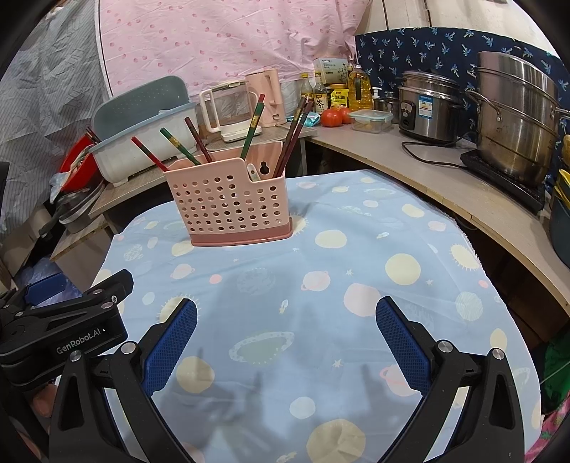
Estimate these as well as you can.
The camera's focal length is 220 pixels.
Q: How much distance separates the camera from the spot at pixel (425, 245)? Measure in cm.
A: 29.8 cm
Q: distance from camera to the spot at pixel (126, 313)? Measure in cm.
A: 26.3 cm
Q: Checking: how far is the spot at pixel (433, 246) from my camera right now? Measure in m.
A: 0.297 m
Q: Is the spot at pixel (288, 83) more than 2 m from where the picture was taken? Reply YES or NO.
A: NO
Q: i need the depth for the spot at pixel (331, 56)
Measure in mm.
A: 901 mm
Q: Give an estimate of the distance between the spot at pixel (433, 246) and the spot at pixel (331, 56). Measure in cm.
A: 119.8 cm
